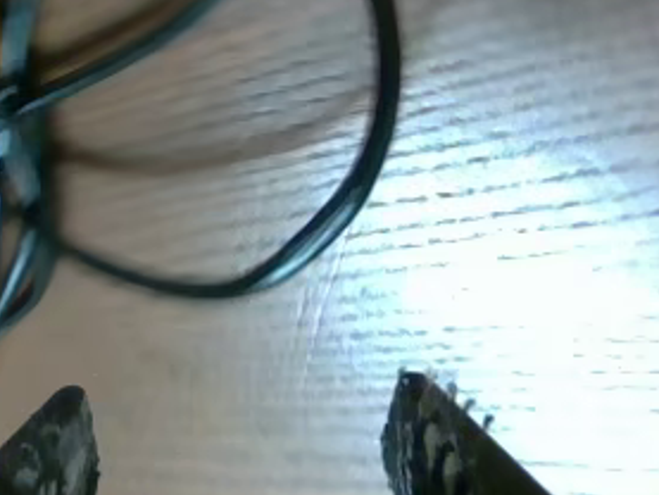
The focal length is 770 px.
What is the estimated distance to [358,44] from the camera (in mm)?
144

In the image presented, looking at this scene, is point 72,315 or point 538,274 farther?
point 72,315

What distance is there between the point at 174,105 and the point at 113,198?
3.0 cm

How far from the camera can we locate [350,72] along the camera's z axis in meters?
0.147

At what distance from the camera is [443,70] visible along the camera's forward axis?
0.143 metres

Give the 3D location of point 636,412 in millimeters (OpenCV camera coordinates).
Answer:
(61, 33, 169)

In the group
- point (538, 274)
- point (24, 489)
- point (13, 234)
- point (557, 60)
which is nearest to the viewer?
point (24, 489)

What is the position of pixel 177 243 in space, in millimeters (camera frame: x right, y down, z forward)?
(-36, -1, 177)

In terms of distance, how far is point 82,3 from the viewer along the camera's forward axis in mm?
153

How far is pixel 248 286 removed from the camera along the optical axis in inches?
7.02

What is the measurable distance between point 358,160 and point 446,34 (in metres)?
0.031

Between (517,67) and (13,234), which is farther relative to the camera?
(13,234)

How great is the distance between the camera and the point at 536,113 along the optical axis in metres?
0.143

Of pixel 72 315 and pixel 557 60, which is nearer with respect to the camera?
pixel 557 60

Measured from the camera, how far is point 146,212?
175mm

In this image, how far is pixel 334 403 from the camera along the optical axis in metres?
0.188

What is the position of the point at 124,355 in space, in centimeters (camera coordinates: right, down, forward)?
(-5.4, 2.8, 19.9)

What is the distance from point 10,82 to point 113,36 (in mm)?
31

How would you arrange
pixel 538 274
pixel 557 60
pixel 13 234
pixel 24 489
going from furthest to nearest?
1. pixel 13 234
2. pixel 538 274
3. pixel 557 60
4. pixel 24 489

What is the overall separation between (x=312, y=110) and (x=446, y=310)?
0.166ft

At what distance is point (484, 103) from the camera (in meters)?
0.144

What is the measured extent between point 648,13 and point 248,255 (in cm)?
9.2
